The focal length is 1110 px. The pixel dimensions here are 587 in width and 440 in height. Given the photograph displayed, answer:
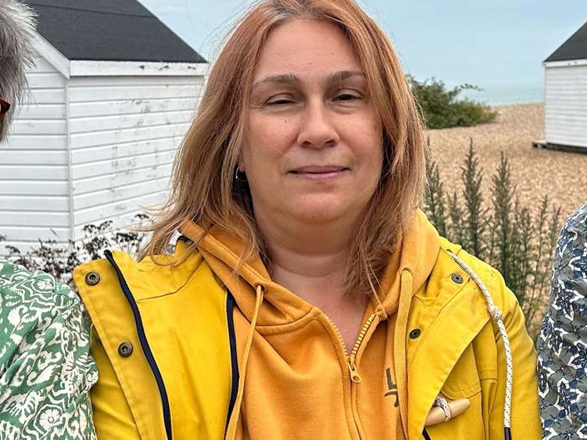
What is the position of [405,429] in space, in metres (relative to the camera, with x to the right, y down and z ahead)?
(0.23, 0.44, 2.30)

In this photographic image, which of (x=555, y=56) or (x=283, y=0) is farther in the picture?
(x=555, y=56)

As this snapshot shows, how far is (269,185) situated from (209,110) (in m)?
0.26

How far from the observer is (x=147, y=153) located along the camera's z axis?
13147mm

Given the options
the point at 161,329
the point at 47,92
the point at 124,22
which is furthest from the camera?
the point at 124,22

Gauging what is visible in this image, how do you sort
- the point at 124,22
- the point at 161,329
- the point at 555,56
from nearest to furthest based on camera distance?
the point at 161,329 → the point at 124,22 → the point at 555,56

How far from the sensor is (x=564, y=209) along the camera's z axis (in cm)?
1790

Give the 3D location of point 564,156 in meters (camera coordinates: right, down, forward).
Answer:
(6.56, -1.53, 26.69)

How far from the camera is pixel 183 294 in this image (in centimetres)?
238

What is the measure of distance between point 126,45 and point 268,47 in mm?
10887

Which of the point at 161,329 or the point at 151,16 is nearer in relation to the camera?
the point at 161,329

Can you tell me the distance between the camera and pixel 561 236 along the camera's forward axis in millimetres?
2613

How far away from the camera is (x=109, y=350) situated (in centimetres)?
229

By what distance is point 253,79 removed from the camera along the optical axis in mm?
2422

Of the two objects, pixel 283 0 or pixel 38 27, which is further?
pixel 38 27

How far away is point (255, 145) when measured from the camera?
2.41 meters

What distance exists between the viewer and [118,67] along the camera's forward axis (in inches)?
480

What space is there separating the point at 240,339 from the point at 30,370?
0.43 metres

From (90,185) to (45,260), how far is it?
12.2 feet

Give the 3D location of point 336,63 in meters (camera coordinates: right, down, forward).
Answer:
(0.09, -0.33, 2.39)

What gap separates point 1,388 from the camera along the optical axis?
85.1 inches

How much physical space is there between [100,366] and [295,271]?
19.3 inches

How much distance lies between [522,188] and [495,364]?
19.1 meters
